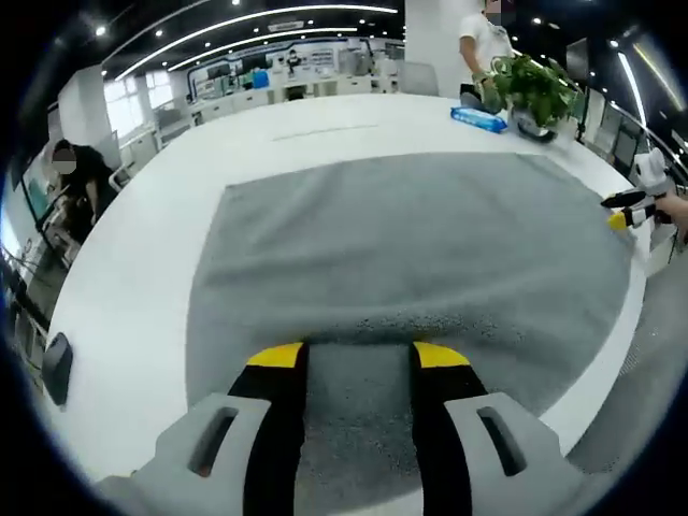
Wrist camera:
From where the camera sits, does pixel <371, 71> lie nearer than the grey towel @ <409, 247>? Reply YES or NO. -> NO
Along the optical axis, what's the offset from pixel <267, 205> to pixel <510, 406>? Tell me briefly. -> Roughly -17.4 centimetres.
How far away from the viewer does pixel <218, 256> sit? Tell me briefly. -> Roughly 17.6 centimetres from the viewpoint.
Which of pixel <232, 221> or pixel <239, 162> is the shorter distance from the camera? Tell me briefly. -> Going with pixel <232, 221>.
